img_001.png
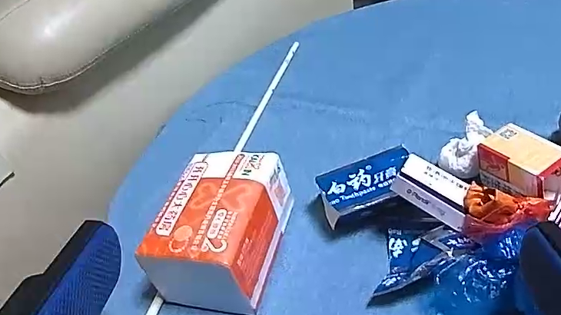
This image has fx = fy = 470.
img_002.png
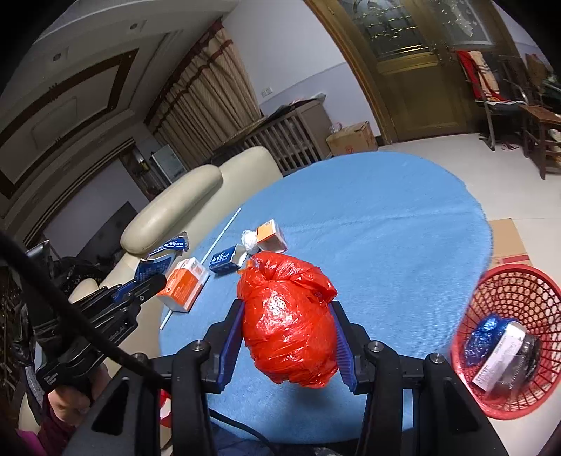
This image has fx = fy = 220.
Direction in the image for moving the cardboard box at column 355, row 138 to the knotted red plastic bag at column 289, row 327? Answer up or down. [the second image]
down
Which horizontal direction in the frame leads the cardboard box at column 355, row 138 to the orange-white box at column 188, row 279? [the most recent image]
left
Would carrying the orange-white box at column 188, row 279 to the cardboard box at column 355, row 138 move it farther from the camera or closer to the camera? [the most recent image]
farther
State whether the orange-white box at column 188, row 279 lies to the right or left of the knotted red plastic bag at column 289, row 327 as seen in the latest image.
left
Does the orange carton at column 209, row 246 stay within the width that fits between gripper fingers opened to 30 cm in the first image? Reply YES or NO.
YES
